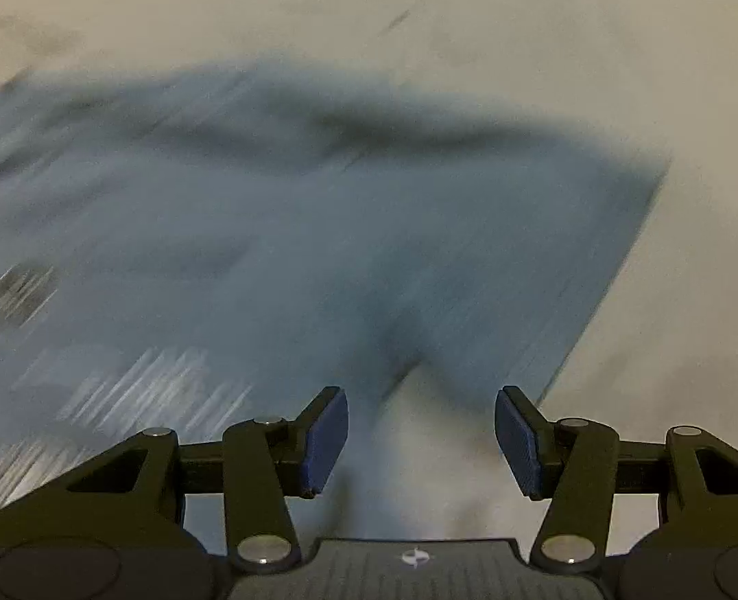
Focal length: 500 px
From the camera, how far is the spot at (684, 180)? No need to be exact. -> Approx. 291 mm.
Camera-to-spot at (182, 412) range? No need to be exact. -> Approx. 216 mm.
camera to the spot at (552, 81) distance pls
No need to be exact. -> Approx. 340 mm.
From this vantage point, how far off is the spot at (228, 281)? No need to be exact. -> Approx. 254 mm.
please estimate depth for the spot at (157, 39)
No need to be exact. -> Approx. 350 mm.
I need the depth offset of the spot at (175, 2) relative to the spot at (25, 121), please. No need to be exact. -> Approx. 81 mm.
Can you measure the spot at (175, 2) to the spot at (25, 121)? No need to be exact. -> Approx. 176 mm.
